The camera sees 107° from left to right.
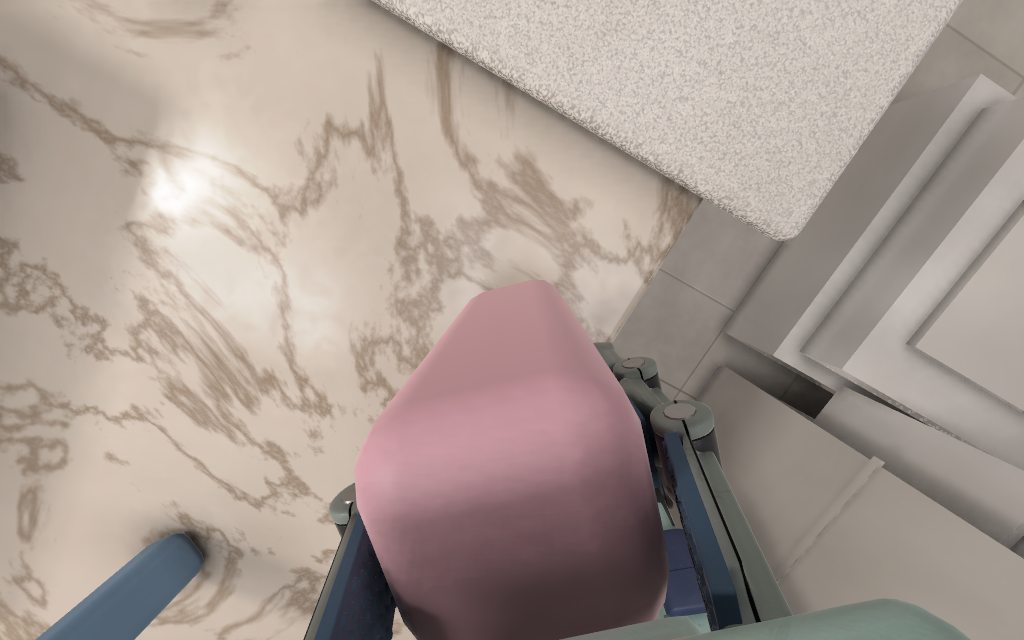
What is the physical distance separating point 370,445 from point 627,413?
0.05 meters

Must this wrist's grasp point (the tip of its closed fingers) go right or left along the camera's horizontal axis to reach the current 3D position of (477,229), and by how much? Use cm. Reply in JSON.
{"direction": "left", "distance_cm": 3.4}

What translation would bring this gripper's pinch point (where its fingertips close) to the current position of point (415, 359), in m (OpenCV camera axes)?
(-0.093, -0.001, 0.181)

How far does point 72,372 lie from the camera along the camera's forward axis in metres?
0.36

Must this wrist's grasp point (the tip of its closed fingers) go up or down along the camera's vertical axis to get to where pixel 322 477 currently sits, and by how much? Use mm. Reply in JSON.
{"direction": "down", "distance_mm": 119}

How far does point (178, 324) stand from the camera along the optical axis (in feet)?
1.13

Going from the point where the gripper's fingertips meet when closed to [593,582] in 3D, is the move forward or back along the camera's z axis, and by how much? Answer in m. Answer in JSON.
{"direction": "back", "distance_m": 0.092}

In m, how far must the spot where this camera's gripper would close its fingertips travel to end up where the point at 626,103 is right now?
0.23

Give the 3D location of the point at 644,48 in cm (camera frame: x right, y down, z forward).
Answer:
(9.2, -18.9, 26.4)

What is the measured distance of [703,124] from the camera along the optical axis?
0.898ft

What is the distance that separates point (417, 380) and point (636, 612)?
71 millimetres

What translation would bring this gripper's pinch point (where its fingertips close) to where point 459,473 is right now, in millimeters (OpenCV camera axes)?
(-15, -9, -95)

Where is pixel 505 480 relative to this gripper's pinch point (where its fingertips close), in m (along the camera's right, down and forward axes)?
(-0.006, -0.008, -0.096)

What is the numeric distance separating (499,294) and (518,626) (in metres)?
0.16

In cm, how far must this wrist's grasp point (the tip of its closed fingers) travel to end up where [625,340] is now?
110.9

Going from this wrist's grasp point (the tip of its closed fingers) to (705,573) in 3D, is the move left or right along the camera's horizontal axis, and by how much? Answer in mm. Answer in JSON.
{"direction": "right", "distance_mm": 26}

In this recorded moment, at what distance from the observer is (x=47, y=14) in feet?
0.96

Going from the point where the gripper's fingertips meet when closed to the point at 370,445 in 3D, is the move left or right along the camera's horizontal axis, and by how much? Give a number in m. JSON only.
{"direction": "left", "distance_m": 0.034}

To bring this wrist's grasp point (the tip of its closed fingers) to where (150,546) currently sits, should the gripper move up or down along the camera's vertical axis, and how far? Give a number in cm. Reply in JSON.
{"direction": "down", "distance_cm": 18.7}

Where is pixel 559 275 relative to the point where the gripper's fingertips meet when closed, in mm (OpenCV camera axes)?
(36, -76, 162)
